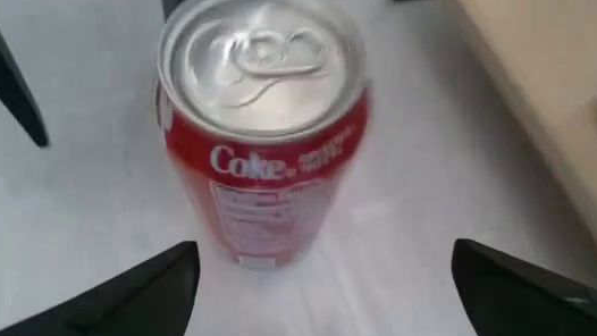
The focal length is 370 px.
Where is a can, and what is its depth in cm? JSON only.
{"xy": [262, 100], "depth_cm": 9.7}
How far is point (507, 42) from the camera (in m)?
0.209
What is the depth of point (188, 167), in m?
0.104
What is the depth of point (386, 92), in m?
0.249
